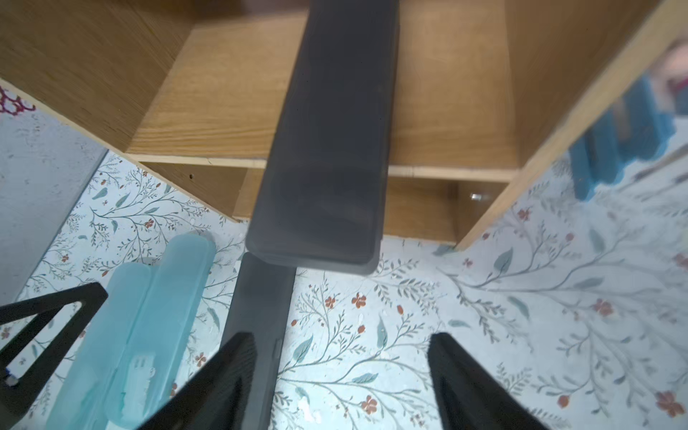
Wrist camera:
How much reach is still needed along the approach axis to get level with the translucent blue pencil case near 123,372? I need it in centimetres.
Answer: 12.5
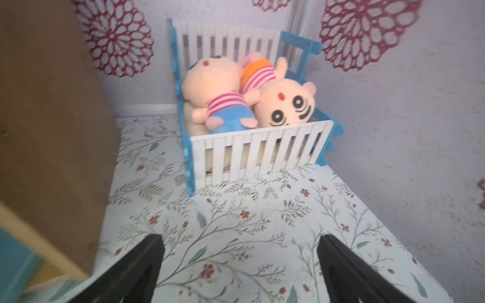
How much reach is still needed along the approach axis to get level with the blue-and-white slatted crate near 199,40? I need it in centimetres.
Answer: 40.5
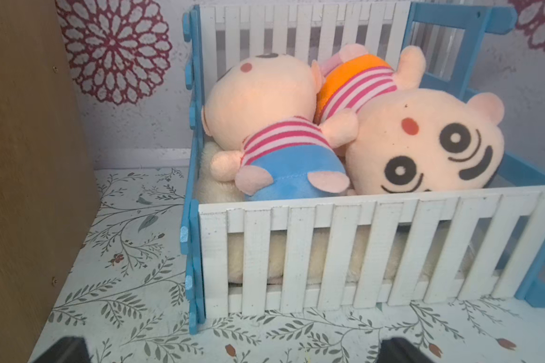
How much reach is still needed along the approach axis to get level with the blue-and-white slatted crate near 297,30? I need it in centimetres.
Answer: 38.8
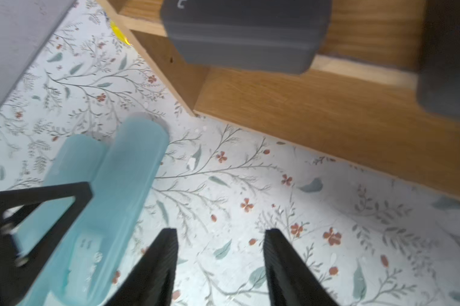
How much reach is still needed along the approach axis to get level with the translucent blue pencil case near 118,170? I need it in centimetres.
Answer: 16.3
